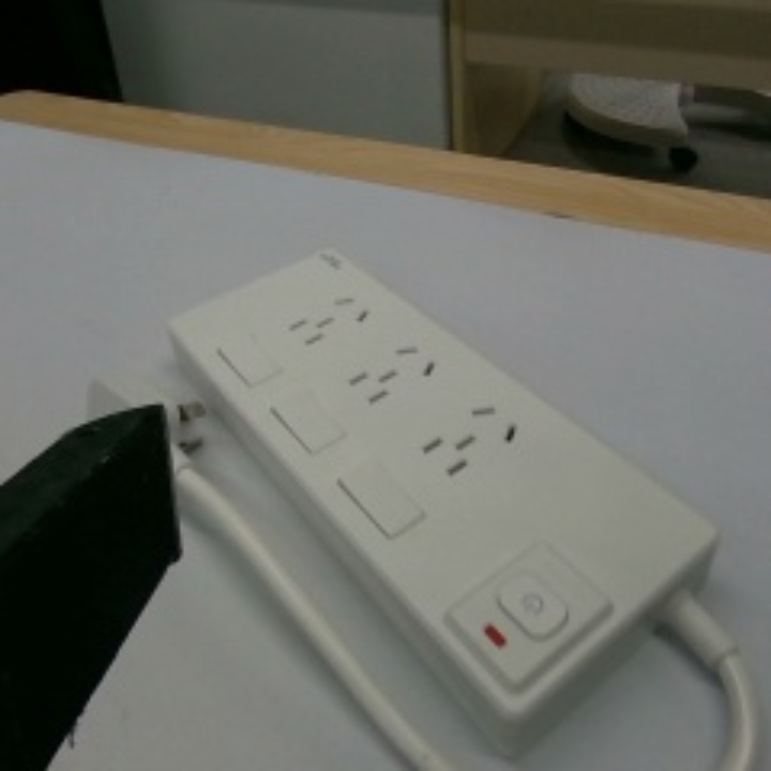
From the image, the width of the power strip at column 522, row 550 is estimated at 0.09m.
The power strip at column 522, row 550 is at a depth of 0.20m.
